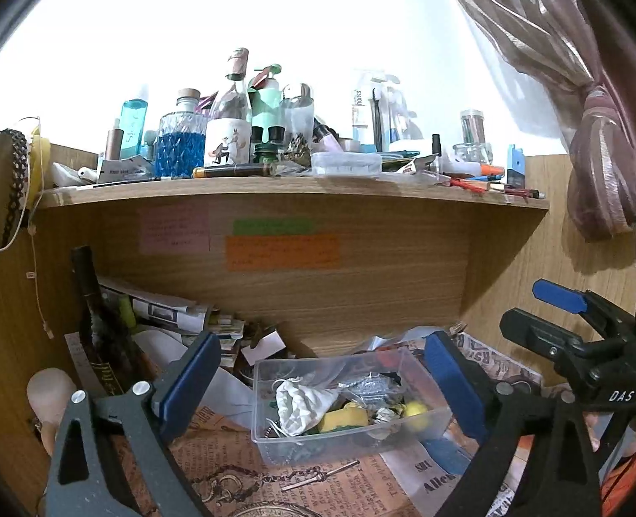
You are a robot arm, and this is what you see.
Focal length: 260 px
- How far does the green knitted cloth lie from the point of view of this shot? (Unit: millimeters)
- no green knitted cloth in this image
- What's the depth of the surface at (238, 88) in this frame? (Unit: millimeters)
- 245 mm
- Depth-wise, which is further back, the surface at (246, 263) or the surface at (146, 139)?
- the surface at (246, 263)
